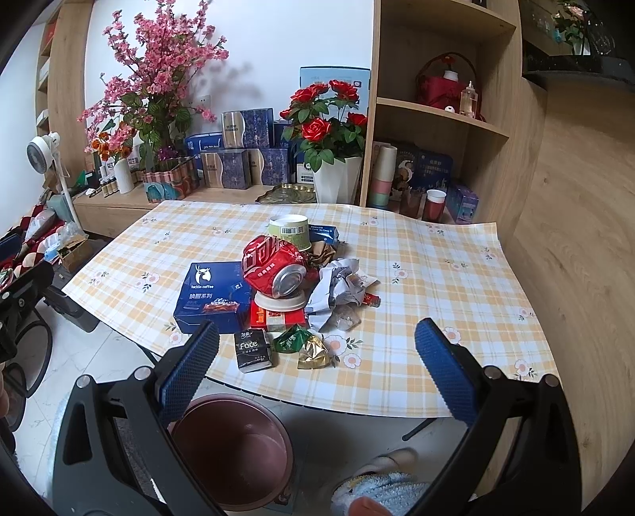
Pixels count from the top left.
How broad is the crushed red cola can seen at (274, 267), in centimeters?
Approximately 10.7 centimeters

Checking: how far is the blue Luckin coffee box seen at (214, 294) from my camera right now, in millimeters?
Approximately 424 millimeters

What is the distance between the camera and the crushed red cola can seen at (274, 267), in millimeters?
Approximately 381 millimeters

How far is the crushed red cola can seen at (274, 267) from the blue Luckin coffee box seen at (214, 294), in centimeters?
Approximately 14.2 centimeters

